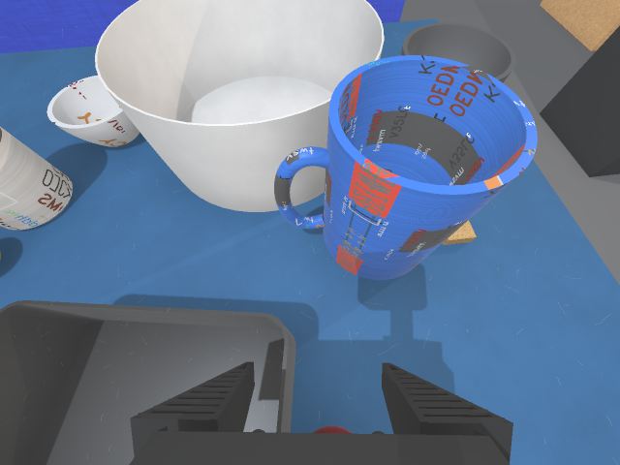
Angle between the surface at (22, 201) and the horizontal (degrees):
90°
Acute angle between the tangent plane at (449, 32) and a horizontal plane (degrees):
87°
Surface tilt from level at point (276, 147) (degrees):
89°
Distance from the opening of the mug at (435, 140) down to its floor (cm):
11.8 cm
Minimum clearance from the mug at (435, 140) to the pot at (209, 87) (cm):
1.0 cm
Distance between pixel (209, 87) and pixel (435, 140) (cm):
27.3 cm
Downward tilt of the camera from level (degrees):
63°
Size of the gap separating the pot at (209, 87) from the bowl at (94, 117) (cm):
2.0 cm
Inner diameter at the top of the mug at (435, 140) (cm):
8.4 cm
